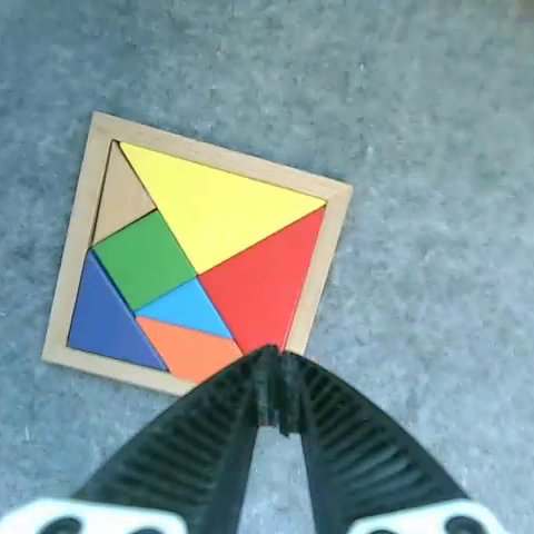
Question: What's the minimum gripper opening that fits around the green square located at x=144, y=258 in mm? No need to be exact.
Answer: roughly 35 mm

Question: Taking depth into account, what's the distance between the tray located at x=325, y=249 and the green square located at x=144, y=258 in mm? No need to be exact.
Answer: roughly 84 mm

Question: Camera-to-green square located at x=144, y=258 range in mm? No need to be exact.
Answer: roughly 231 mm

Question: Please compute the straight-line distance between the tan triangle located at x=120, y=199 and the blue triangle located at x=108, y=322. Answer in mm. No need to be exact.
Answer: roughly 57 mm

Question: Work out how far the red triangle located at x=263, y=284 is from the yellow triangle located at x=218, y=205. Answer in mm. No need to be exact.
Answer: roughly 42 mm

Question: How far from the camera would you say the blue triangle located at x=108, y=322 is in mm? No need to be exact.
Answer: roughly 236 mm

Question: What's the camera depth reading for the yellow triangle located at x=218, y=205 in mm? No need to be exact.
Answer: roughly 228 mm

